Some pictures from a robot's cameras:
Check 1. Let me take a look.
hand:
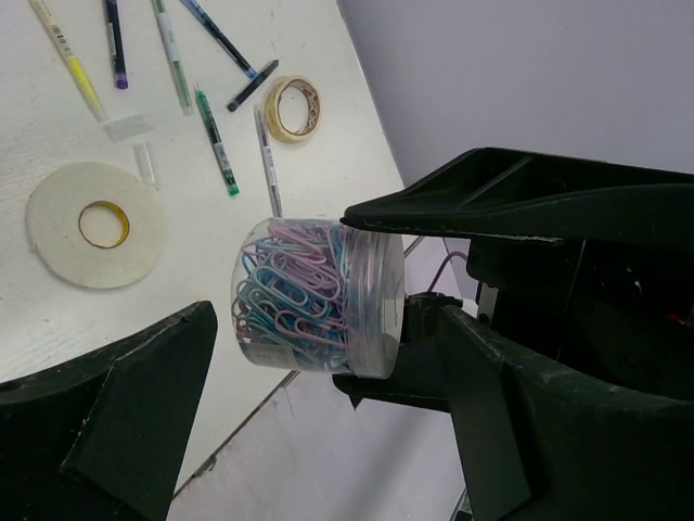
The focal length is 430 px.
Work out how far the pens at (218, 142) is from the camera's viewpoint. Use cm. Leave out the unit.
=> 47.1
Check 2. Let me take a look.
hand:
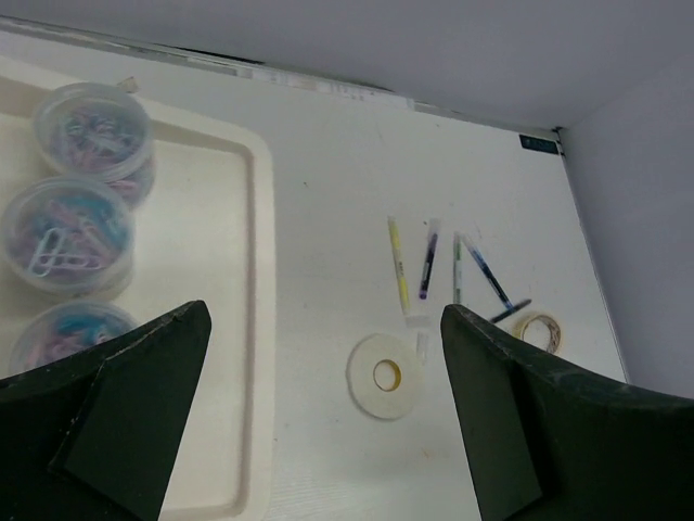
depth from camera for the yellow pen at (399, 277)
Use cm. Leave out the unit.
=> 64.0
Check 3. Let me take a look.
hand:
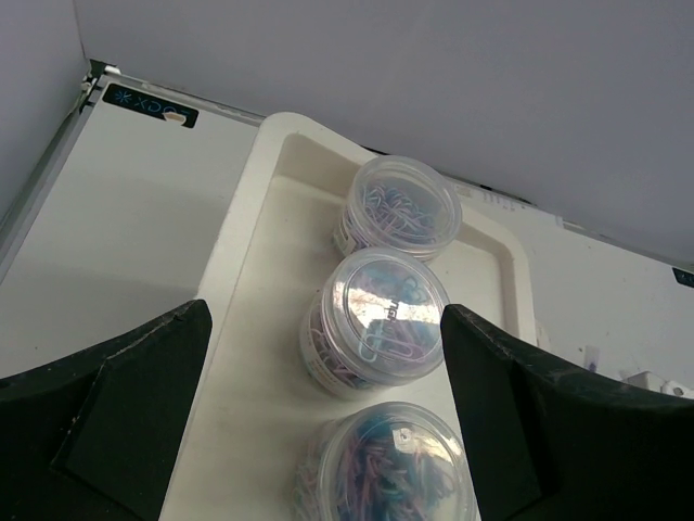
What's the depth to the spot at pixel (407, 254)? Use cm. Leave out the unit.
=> 20.3
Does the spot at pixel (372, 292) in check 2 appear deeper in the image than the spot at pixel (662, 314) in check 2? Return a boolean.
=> False
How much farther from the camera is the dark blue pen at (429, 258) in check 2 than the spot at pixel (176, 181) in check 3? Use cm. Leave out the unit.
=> 17.0
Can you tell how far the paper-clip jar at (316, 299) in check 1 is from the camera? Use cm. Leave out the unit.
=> 14.3
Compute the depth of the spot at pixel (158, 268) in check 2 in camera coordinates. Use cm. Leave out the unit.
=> 27.4
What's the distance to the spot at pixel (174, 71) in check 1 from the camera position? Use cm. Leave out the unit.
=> 43.9
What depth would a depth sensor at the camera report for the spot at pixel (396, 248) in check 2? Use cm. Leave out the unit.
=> 65.3
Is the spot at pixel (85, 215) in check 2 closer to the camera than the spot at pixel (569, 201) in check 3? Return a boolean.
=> True
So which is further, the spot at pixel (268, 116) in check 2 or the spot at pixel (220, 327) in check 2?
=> spot at pixel (268, 116) in check 2
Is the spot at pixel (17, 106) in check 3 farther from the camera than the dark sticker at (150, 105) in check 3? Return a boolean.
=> False
